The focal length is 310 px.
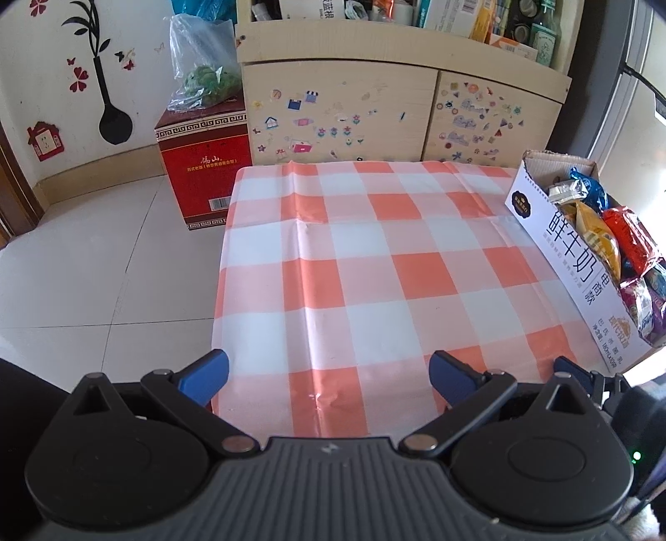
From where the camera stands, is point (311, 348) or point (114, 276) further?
point (114, 276)

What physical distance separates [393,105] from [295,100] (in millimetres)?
137

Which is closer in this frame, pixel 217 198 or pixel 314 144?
pixel 314 144

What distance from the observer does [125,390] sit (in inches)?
3.05

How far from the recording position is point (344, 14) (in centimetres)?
28.9

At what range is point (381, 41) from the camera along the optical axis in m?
0.307

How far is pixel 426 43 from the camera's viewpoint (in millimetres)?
308

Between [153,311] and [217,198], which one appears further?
[217,198]

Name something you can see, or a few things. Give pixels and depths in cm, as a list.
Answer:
- white cardboard milk box [570, 254]: 26.6 cm
- orange-and-white checked table [354, 266]: 29.4 cm
- sticker-covered wooden cabinet [400, 108]: 38.6 cm
- red carton [204, 167]: 59.9 cm

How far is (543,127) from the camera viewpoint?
40.9cm

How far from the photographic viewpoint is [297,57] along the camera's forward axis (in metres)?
0.315

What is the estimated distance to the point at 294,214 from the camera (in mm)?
336

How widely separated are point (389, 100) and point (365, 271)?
260 mm

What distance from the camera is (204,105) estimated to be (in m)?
0.529

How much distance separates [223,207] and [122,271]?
30.3cm

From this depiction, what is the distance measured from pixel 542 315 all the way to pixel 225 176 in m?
0.637

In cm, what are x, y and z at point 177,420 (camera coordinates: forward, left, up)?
(6.7, 3.9, -3.6)

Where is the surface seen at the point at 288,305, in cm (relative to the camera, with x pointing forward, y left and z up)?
(26.5, 3.5, -2.3)
